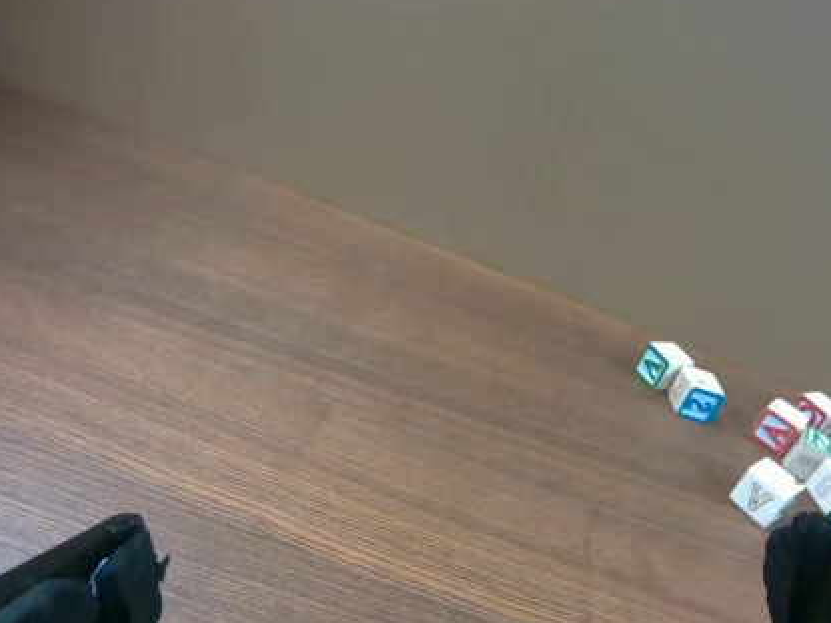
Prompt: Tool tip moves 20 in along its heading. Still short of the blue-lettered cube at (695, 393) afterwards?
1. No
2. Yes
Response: 1.

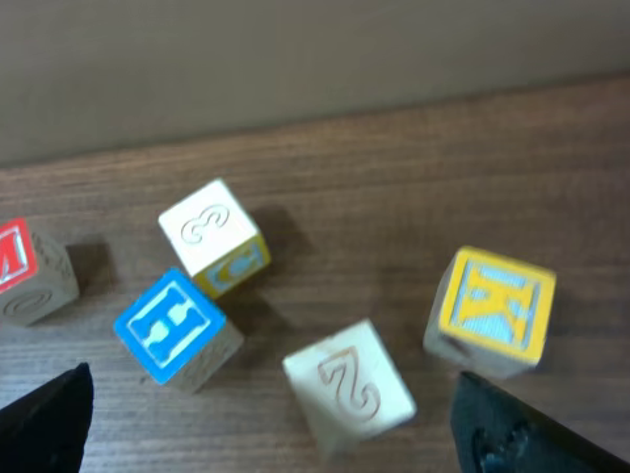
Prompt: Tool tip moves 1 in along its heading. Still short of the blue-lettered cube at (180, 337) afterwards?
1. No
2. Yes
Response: 2.

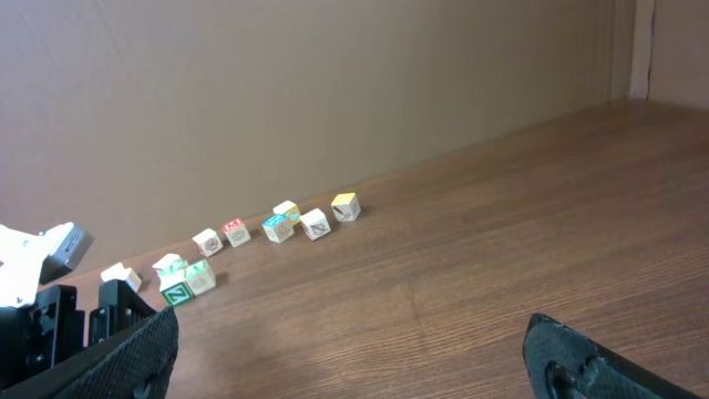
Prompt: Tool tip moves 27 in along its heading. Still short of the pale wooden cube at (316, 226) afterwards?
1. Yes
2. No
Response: 2.

